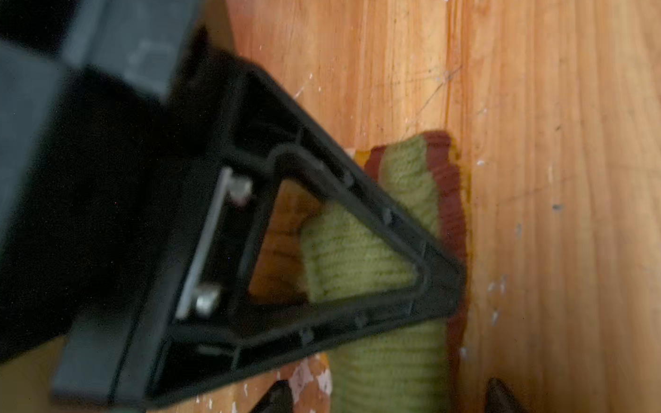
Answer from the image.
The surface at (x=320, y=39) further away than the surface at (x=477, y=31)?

yes

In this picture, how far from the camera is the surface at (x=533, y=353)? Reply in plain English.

The z-distance from the camera to the surface at (x=533, y=353) is 3.2 inches.

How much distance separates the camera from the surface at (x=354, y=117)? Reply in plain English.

The surface at (x=354, y=117) lies at roughly 6.3 inches from the camera.

